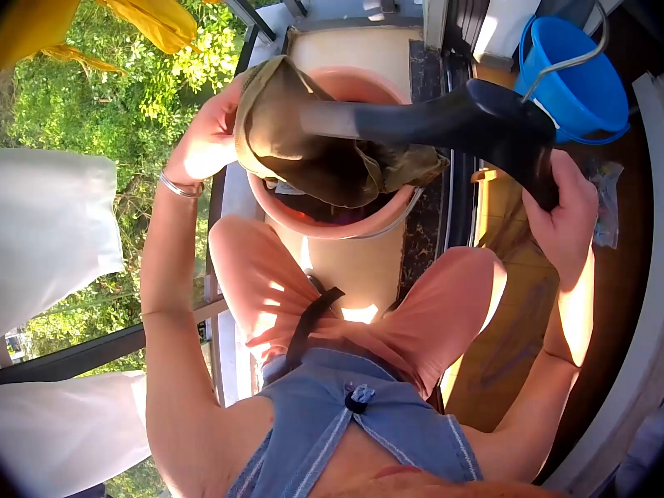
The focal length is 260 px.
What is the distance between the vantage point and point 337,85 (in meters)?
0.40

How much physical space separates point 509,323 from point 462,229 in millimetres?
350

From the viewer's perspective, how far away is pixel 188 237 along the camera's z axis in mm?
245

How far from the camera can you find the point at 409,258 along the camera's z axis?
2.251 ft

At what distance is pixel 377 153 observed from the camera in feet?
1.27

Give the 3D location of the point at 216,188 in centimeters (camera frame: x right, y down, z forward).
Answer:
(-30.1, -15.7, 60.6)

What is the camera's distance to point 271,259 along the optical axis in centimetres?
50.3

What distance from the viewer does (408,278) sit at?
68.9 cm

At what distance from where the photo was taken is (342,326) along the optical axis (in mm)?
450

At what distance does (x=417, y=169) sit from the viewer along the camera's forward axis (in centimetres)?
36.2

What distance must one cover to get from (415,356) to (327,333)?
0.551ft

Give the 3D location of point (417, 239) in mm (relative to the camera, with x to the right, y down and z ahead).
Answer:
(236, -24, 676)

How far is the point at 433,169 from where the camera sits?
357 mm

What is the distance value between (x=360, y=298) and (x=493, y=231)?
44.2cm

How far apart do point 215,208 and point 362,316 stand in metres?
0.51

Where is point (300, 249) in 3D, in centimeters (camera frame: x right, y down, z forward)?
(-9.5, 0.3, 77.3)
